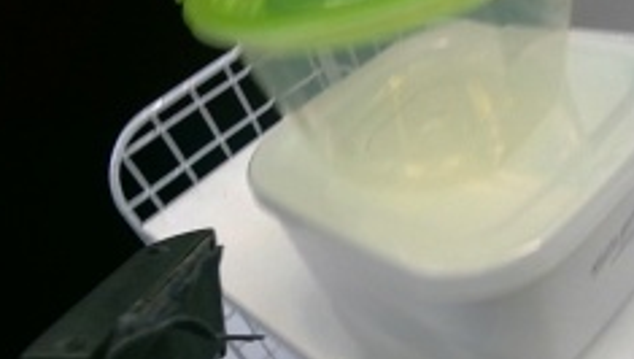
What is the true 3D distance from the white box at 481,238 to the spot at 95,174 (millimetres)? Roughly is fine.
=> Roughly 1081 millimeters.
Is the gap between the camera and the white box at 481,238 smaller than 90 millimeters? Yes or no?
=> no
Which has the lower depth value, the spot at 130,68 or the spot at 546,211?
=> Pretty sure it's the spot at 546,211.
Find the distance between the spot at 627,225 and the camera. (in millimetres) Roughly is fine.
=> It's roughly 158 millimeters from the lens.
